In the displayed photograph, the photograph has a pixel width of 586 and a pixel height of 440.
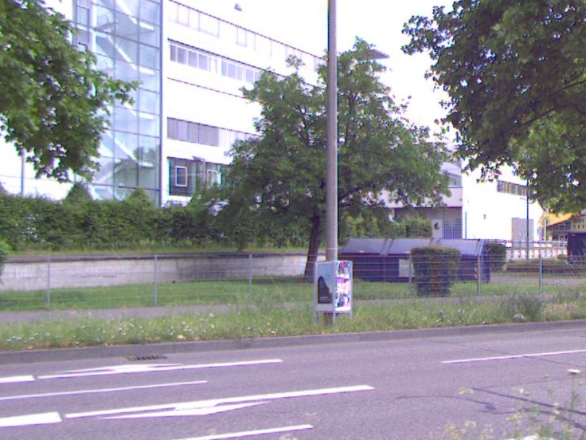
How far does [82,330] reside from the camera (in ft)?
40.1

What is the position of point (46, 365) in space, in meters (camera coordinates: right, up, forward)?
(-2.99, -1.75, 10.56)

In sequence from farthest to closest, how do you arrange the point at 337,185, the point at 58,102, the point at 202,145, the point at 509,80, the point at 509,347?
the point at 202,145, the point at 337,185, the point at 509,80, the point at 58,102, the point at 509,347

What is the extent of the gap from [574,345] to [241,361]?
4.76 m

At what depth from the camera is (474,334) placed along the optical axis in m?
12.8

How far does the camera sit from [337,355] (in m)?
10.8

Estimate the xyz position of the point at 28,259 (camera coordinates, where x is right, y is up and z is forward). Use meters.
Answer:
(-6.53, -0.97, 21.53)

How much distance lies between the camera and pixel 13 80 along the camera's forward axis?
13.3 m

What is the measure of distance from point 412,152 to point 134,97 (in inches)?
652

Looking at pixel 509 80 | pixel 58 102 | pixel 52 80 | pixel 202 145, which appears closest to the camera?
pixel 52 80

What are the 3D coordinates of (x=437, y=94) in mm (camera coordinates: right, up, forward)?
(5793, 4830, 30934)

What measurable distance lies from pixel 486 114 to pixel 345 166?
30.9 ft

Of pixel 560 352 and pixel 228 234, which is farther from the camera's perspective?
pixel 228 234

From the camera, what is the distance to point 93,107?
47.3 ft

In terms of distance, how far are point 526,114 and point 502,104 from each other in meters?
0.93

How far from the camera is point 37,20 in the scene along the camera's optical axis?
1511 centimetres

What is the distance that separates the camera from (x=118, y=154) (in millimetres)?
16426

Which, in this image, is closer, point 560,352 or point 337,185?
point 560,352

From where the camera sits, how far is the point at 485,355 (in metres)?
10.1

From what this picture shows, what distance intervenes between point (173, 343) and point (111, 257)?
17.8 meters

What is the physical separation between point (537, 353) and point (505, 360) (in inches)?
29.6

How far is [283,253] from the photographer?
124ft

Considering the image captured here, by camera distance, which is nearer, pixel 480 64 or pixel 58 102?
pixel 58 102
